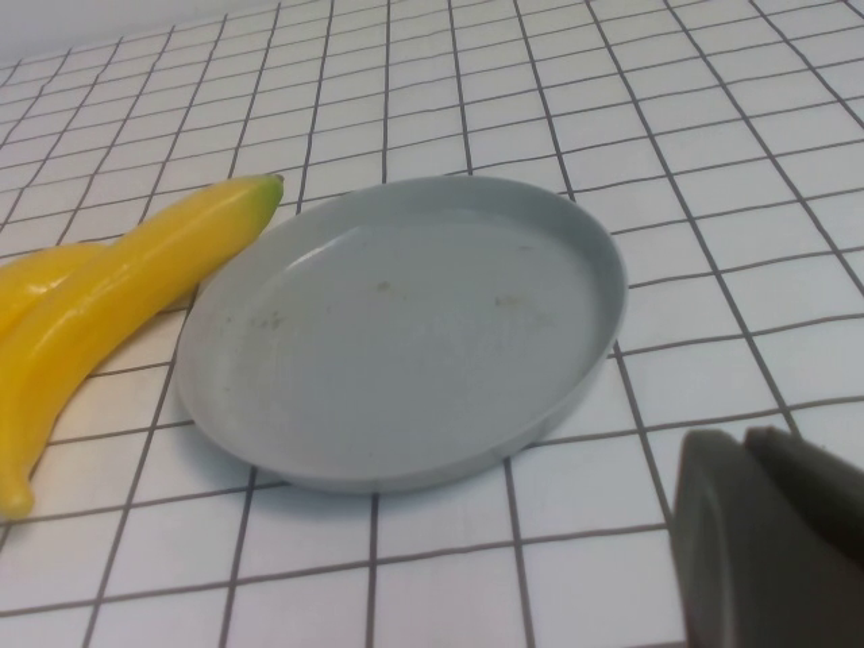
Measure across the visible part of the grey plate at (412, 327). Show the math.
True size ≈ 17.8 cm
Edges: (180, 388), (625, 283)
Apparent size = √((625 - 180)² + (388 - 283)²) = 457 px
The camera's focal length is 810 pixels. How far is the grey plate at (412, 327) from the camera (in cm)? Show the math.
Distance = focal length · true size / apparent size = 810 · 17.8 / 457 = 31.5 cm
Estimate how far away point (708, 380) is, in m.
0.293
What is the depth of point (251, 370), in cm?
34.1
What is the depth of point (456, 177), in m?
0.397
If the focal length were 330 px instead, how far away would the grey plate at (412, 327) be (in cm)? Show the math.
Distance = focal length · true size / apparent size = 330 · 17.8 / 457 = 12.9 cm
